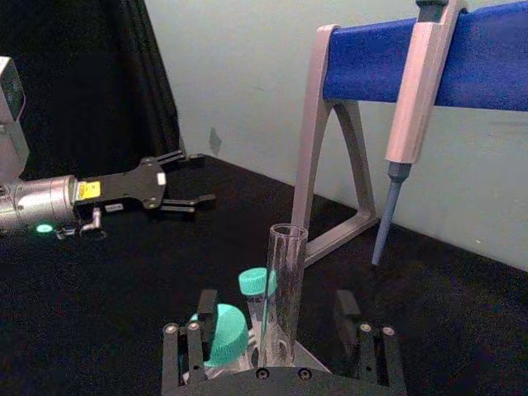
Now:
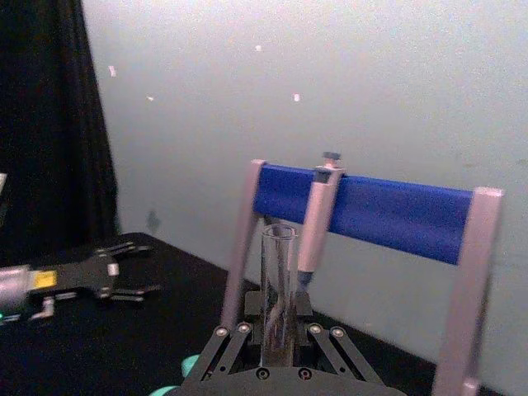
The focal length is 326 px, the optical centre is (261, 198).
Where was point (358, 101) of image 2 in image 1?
out of view
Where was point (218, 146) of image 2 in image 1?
[276, 35]
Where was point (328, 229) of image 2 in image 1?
[436, 101]
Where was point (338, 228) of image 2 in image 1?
[452, 95]
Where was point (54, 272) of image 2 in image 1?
[99, 182]
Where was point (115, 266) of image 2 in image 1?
[163, 175]
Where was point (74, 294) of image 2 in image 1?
[122, 205]
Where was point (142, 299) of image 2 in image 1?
[193, 209]
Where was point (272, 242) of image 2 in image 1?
moved
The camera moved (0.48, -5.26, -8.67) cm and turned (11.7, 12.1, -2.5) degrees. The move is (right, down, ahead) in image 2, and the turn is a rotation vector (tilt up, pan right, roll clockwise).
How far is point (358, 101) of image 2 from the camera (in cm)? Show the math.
In image 1: out of view, so can't triangulate
Depth by eye ≈ 45.6 cm
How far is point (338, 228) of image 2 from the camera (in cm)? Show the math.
In image 1: (452, 95)
Lens distortion: small
Without the rotation = (452, 95) rotated by (-11.7, -12.1, 2.5) degrees = (366, 177)
Shift in y = 177 − 228 = -51 px
Pixels from centre = 177 − 198 = -21 px
Depth = (focal length × move down − pixels from centre × move ahead) ÷ shift = (326 × (-5.26) − (-21) × (-8.67)) ÷ (-51) = (-1714.76 − 182.07) ÷ (-51) = -1896.83 ÷ (-51) = 37.2 cm
